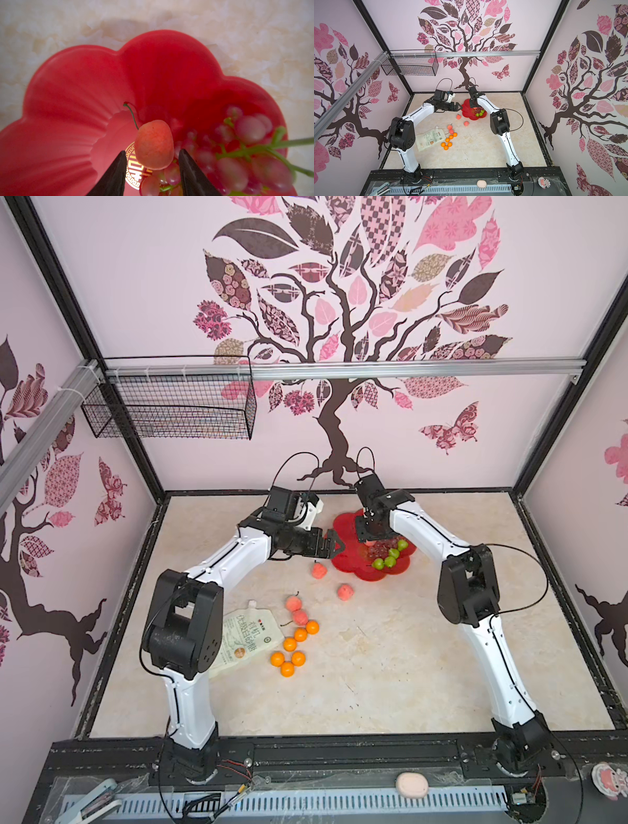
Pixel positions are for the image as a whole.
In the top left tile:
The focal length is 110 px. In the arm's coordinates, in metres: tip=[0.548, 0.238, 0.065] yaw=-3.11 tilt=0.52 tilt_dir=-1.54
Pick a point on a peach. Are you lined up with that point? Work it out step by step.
Peach: pixel (153, 144)
Where the gripper would land: (151, 154)
Offset right in the image ≈ 0.002 m
Offset up in the image ≈ 0.008 m
Image right, in the arm's axes = (cos(yaw), sin(yaw)) = (cos(-3.11), sin(-3.11)) = (-1.000, -0.032)
Image up, in the arm's axes = (-sin(yaw), cos(yaw)) = (0.032, -1.000)
Move = offset right · image right + offset up · image up = 0.002 · (-1.000, -0.032) + 0.008 · (0.032, -1.000) = (-0.002, -0.008) m
New position = tip + move = (0.548, 0.238) + (-0.002, -0.008) = (0.546, 0.230) m
Length of the move = √((-0.002)² + (-0.008)²) = 0.008 m
Lined up (within 0.02 m)? 0.008 < 0.02, so yes
